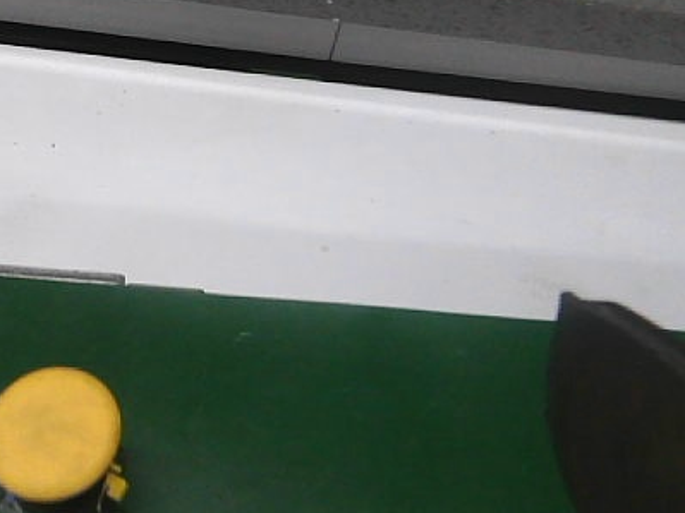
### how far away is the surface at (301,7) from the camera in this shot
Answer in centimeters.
Roughly 44.5 centimeters.

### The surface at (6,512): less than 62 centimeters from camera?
Yes.

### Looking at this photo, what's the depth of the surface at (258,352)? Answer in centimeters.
Roughly 33.9 centimeters.

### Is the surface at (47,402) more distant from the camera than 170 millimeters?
Yes.

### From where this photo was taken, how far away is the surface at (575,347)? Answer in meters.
Roughly 0.103 meters.

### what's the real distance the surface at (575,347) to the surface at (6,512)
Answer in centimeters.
Roughly 24.1 centimeters.

